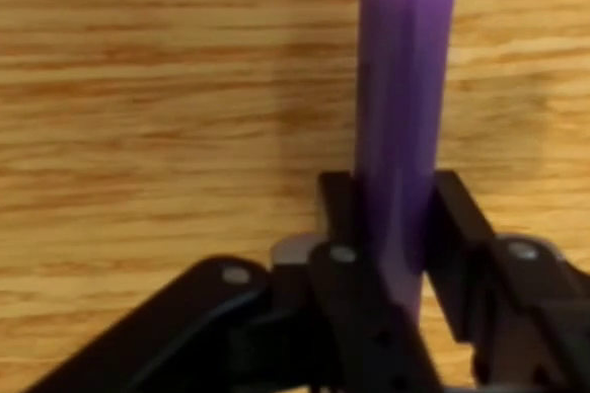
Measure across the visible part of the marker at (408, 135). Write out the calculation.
Physical span ≈ 1.6 cm
Edges: (356, 132), (437, 137)
Apparent span = sqrt((437 - 356)^2 + (137 - 132)^2) = 81 px
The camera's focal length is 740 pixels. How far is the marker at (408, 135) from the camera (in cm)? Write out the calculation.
Distance = focal length * physical span / apparent span = 740 * 1.6 / 81 = 14.6 cm
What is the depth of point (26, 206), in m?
0.169
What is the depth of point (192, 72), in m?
0.167
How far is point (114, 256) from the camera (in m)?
0.178
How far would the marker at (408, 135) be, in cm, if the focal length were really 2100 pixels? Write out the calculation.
Distance = focal length * physical span / apparent span = 2100 * 1.6 / 81 = 41.5 cm
